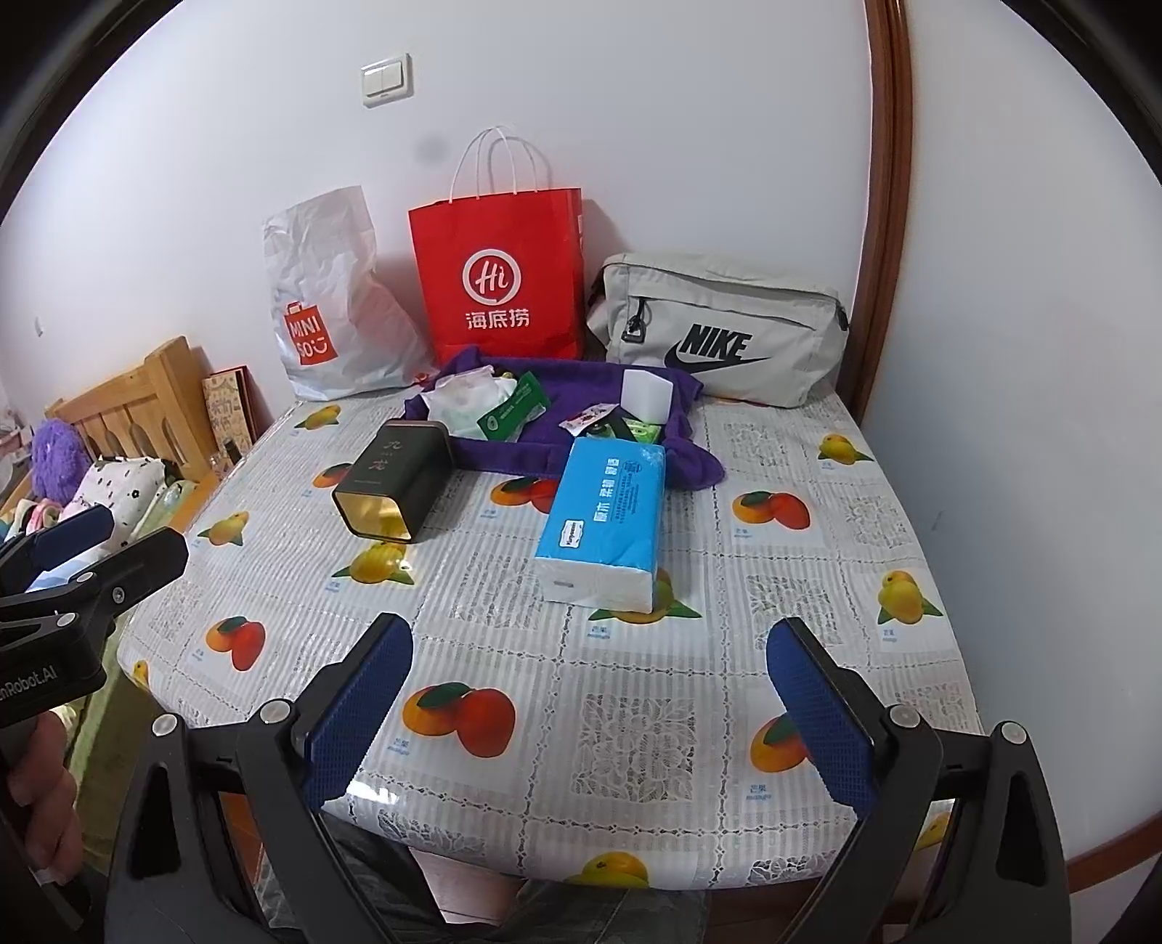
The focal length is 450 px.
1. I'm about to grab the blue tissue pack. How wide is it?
I'd put it at 8.7 cm.
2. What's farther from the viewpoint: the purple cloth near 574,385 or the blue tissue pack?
The purple cloth, by depth.
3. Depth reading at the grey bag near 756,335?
It's about 53.9 cm away.
